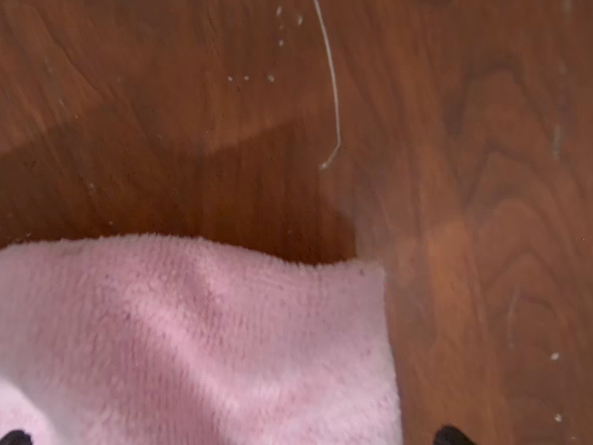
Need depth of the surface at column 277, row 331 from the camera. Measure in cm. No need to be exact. About 11 centimeters
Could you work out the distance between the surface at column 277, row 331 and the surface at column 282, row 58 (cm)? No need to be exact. About 7 centimeters
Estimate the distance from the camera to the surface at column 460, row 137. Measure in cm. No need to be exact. About 13 centimeters
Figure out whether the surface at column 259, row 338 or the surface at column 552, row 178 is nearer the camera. The surface at column 259, row 338
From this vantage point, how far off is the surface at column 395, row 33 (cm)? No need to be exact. About 12 centimeters
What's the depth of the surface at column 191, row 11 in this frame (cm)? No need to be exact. About 11 centimeters
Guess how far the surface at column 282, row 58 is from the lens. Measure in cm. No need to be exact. About 12 centimeters
